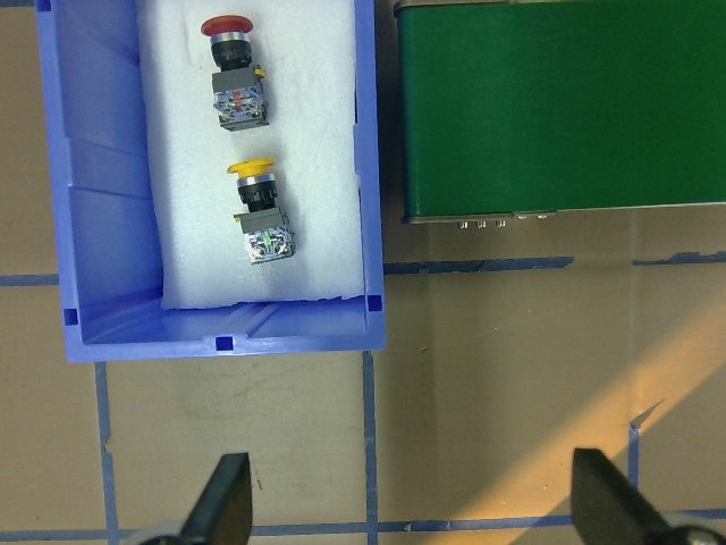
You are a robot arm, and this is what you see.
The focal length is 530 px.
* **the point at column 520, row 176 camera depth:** 15.4 inches.
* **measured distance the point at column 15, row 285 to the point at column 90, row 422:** 5.4 inches.
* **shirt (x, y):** Can't see any shirt.
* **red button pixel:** column 231, row 67
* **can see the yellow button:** 1.
